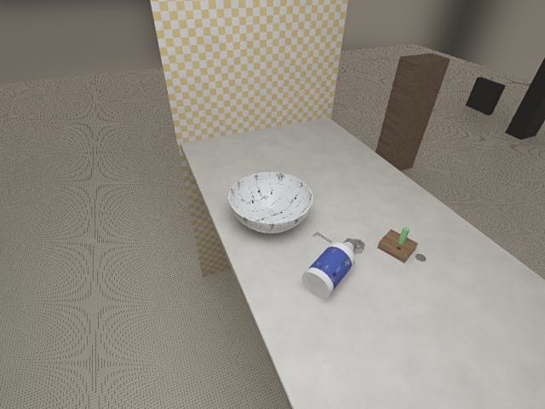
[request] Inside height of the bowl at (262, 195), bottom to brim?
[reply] 8.1 centimetres
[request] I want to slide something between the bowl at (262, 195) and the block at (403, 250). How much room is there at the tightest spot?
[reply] 18.4 centimetres
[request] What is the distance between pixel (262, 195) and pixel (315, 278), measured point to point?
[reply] 32.4 centimetres
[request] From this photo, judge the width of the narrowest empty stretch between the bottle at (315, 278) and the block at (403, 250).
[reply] 6.8 centimetres
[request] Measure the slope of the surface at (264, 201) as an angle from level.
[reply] 41°
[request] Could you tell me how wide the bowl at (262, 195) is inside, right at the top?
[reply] 20.6 centimetres
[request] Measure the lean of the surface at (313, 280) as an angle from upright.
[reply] 0°
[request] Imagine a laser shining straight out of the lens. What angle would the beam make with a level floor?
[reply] 39°
